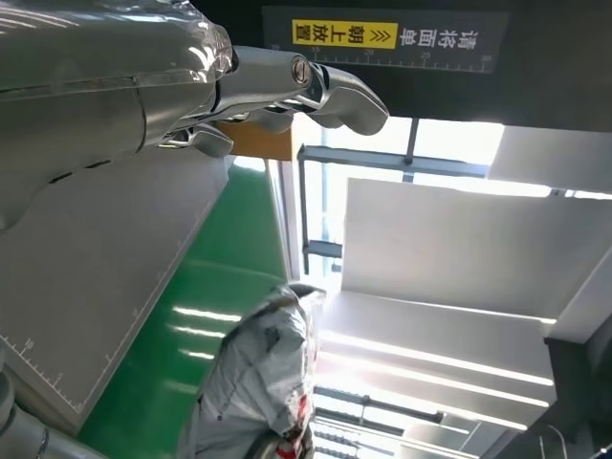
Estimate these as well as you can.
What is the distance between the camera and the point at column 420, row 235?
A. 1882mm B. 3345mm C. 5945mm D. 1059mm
B
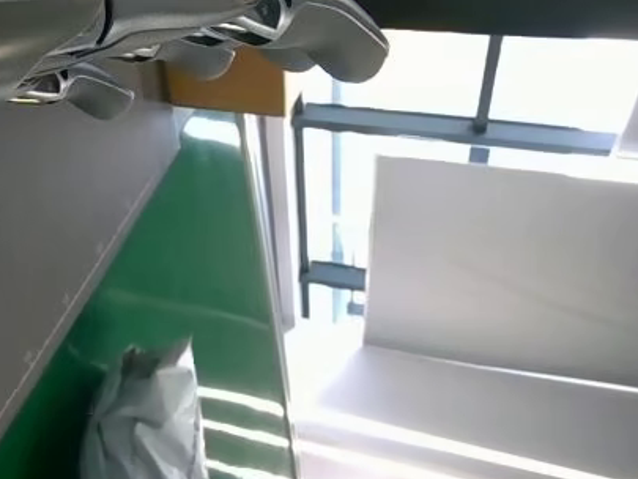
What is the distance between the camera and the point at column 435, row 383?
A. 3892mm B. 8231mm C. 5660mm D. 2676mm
A
